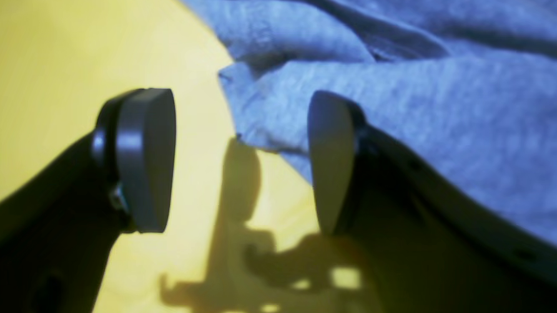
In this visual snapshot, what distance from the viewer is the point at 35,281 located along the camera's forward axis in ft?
0.201

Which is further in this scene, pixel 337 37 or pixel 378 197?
pixel 337 37

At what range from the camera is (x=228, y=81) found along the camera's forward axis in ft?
0.643

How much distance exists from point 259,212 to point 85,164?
0.413ft

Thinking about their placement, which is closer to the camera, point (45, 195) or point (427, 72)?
point (45, 195)

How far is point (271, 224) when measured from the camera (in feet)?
0.632

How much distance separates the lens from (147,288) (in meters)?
0.199

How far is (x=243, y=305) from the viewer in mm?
193

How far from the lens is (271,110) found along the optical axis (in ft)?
0.621

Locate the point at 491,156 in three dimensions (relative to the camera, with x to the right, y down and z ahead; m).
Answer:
(0.103, -0.001, 0.181)

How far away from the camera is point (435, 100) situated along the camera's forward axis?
180 millimetres

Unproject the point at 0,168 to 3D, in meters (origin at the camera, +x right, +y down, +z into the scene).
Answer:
(-0.192, 0.009, 0.216)

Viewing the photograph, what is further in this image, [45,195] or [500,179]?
[500,179]

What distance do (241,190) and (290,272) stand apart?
0.168 ft

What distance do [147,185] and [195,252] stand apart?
0.391 ft

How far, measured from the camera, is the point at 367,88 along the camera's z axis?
185 mm

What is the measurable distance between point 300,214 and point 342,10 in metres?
0.115

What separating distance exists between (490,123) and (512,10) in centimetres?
5.7

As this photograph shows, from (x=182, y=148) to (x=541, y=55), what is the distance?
0.634 feet

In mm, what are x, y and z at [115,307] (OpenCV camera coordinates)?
(-97, 90, 201)

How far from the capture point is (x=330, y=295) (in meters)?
0.189
